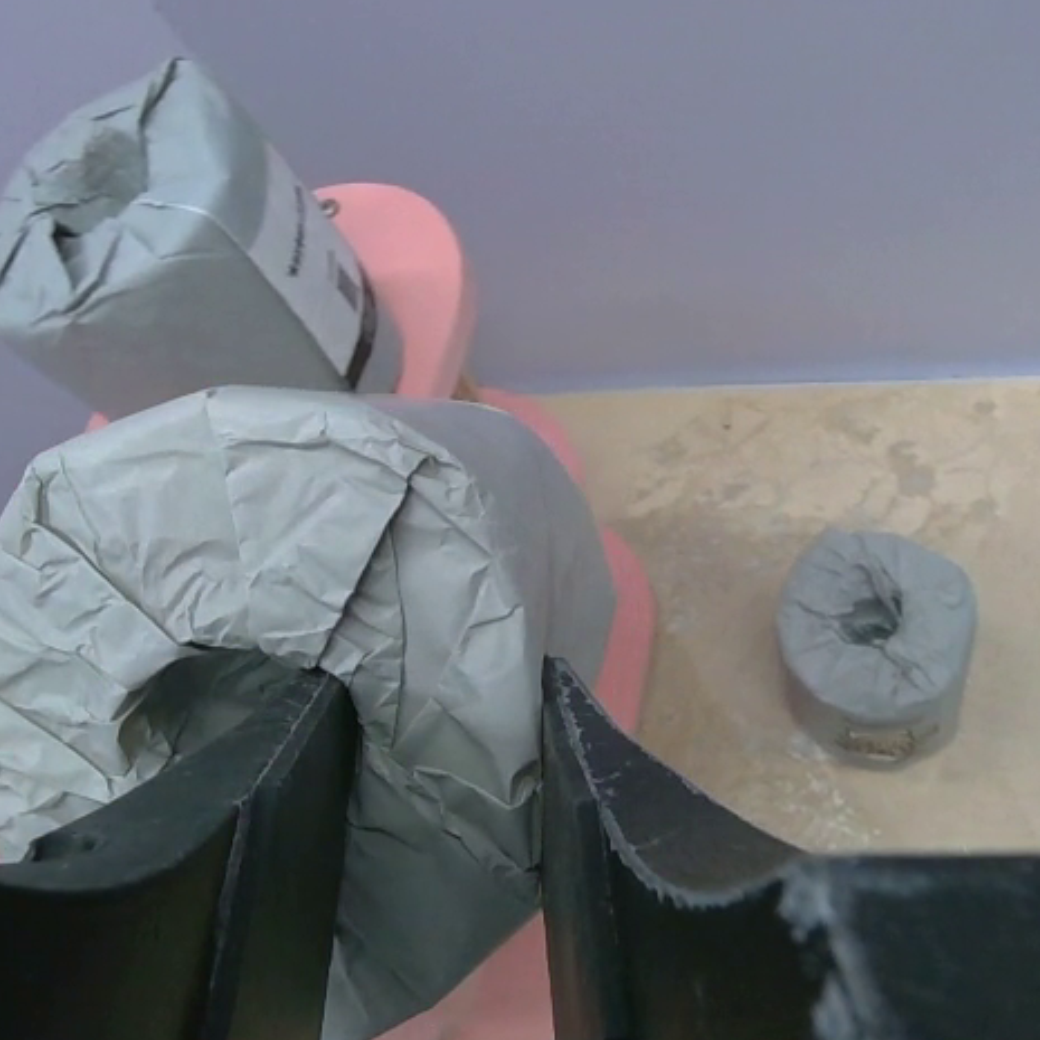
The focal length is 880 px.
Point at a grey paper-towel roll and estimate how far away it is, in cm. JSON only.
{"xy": [157, 262], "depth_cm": 23.8}
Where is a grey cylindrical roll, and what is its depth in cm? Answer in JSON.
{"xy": [877, 609], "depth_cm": 47.9}
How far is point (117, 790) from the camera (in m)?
0.132
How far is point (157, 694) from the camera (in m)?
0.136
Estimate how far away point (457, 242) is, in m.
0.364
